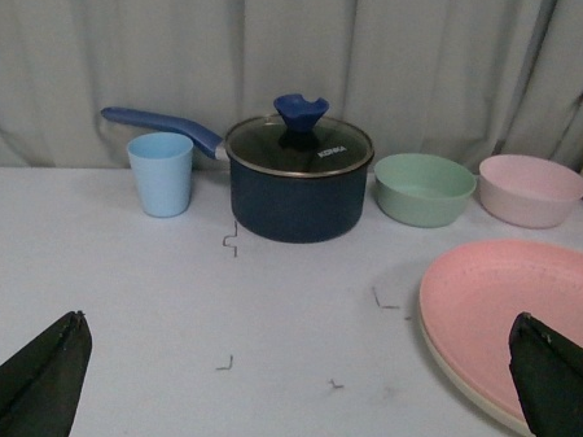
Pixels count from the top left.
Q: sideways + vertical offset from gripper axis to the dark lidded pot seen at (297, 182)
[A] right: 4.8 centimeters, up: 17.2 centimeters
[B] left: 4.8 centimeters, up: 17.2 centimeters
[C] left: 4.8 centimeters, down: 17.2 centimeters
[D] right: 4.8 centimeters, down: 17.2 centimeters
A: D
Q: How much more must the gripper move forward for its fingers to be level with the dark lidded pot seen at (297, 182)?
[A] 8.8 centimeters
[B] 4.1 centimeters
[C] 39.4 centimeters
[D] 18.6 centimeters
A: C
